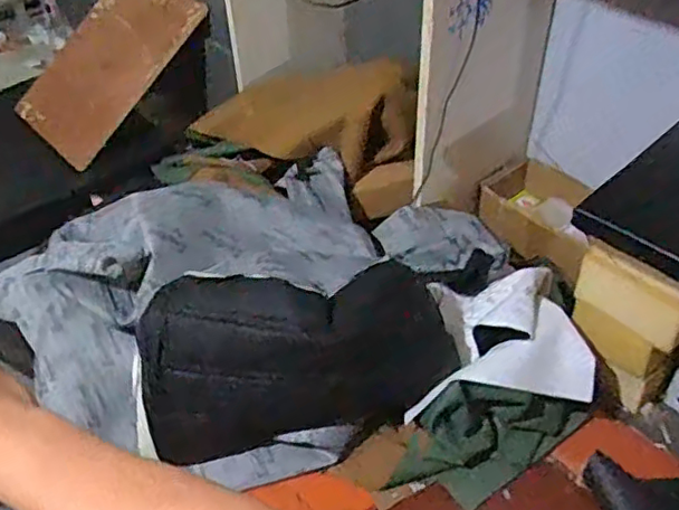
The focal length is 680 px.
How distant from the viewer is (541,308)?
94.4 centimetres

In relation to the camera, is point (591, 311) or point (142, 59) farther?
point (142, 59)

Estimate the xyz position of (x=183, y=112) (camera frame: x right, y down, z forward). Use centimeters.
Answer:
(-33.1, -30.2, 143.6)

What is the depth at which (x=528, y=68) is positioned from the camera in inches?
44.16

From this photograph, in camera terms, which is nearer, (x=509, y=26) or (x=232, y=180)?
(x=509, y=26)

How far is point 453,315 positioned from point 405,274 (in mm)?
131

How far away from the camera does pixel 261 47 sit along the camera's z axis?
128.3 cm

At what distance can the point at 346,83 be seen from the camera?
1164mm

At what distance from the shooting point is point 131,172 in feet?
4.339

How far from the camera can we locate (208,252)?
1053 millimetres

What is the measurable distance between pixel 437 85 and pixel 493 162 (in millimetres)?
332

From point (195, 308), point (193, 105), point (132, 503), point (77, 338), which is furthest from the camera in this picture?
point (193, 105)

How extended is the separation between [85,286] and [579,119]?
81.5 cm

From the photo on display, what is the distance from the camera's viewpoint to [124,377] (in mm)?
978

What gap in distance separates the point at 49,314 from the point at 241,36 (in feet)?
2.014

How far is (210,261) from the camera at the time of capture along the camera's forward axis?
1.052m

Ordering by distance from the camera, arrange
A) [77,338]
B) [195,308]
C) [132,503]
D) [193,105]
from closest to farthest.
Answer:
1. [132,503]
2. [195,308]
3. [77,338]
4. [193,105]

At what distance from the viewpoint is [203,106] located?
1419 millimetres

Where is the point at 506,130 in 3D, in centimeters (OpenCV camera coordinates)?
(29.8, -22.2, 120.6)

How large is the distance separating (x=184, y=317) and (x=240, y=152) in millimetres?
505

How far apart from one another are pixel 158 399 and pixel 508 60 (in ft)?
2.515

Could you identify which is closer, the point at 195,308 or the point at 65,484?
the point at 65,484

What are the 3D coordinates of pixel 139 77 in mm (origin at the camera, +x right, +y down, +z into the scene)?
(-386, -341, 1303)
